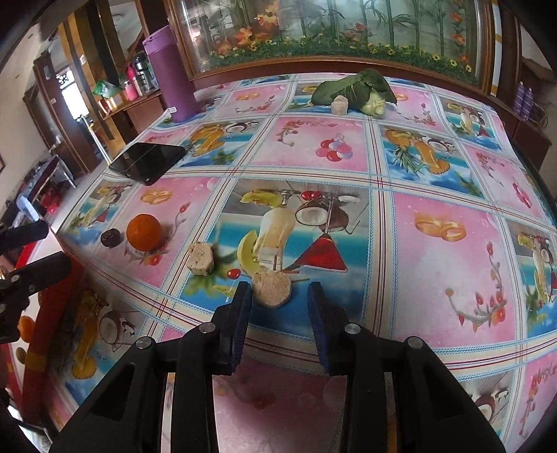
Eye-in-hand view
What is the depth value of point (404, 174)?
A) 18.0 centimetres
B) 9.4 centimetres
A
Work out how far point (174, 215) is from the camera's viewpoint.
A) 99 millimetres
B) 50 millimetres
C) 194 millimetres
C
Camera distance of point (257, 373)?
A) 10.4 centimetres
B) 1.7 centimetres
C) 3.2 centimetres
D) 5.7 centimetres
A
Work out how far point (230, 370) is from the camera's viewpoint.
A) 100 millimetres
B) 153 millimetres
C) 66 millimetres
C
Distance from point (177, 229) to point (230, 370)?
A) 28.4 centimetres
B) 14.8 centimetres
B
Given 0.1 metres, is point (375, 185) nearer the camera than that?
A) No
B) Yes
A
